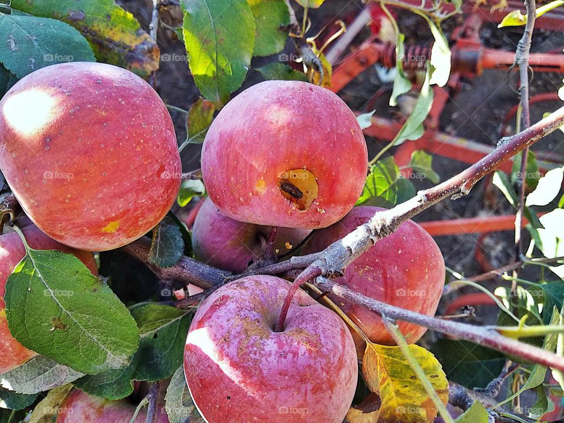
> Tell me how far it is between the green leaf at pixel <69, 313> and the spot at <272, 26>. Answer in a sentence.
The segment joining the green leaf at pixel <69, 313> and the spot at <272, 26> has a length of 205 mm.
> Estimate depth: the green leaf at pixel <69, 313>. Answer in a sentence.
Relative to the camera, the green leaf at pixel <69, 313> sits at a depth of 320 mm.
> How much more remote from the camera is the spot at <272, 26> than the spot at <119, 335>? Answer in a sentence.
From the viewpoint, the spot at <272, 26> is farther than the spot at <119, 335> by approximately 98 mm.
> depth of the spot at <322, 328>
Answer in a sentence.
The spot at <322, 328> lies at roughly 302 mm from the camera.
